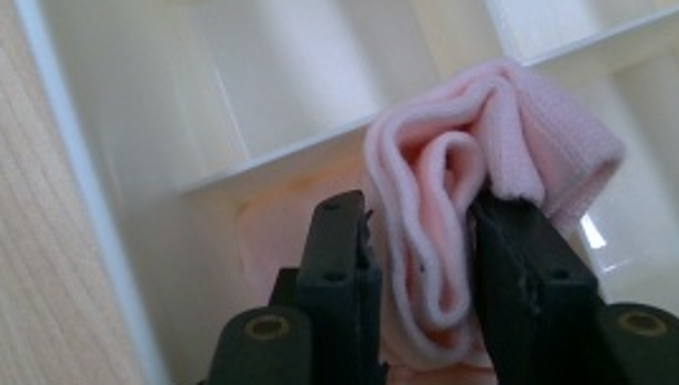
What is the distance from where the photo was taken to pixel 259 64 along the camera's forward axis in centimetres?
14.8

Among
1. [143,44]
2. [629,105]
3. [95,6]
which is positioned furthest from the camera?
[629,105]

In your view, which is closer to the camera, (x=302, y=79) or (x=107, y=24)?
(x=107, y=24)

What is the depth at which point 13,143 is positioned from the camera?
151 mm

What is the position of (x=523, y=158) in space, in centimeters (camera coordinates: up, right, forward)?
(0.5, 2.7, 8.0)

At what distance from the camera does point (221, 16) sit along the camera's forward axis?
0.490 feet

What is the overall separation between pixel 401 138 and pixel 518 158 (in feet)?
0.065

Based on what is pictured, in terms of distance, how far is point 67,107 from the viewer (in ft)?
0.228

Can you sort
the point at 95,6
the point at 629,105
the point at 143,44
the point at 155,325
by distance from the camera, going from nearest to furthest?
the point at 155,325 → the point at 95,6 → the point at 143,44 → the point at 629,105

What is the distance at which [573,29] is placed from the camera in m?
0.147

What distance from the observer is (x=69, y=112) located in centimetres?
6.9

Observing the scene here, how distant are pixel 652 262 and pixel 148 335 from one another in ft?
0.419

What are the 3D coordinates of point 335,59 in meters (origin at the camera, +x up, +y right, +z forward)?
(0.035, -0.001, 0.148)

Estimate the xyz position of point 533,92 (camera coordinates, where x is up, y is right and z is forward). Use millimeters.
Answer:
(16, 31, 87)

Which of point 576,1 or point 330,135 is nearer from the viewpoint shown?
point 330,135

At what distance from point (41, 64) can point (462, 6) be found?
0.080 metres

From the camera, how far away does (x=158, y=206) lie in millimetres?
87

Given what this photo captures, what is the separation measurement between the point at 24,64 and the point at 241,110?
60 millimetres

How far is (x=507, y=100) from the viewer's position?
0.087 meters

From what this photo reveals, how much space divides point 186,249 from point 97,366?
71 millimetres

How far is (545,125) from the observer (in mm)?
85

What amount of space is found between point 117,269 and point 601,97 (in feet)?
0.422
